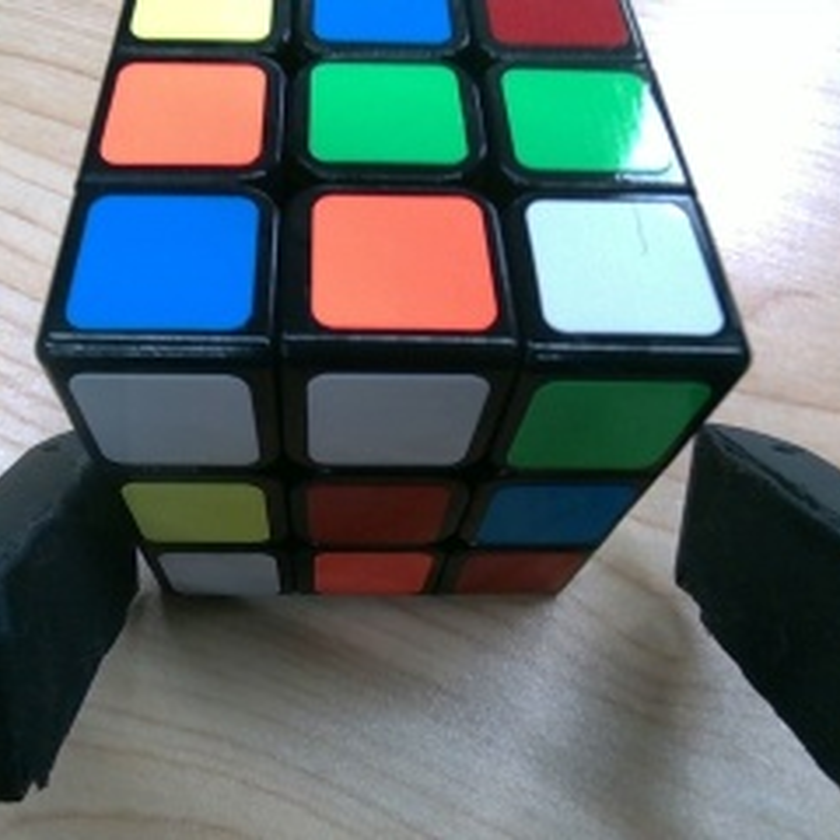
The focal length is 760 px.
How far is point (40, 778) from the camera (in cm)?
6.7
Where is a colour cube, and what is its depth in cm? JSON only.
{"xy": [393, 348], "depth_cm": 5.3}
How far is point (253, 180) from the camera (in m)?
0.060
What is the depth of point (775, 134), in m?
0.159
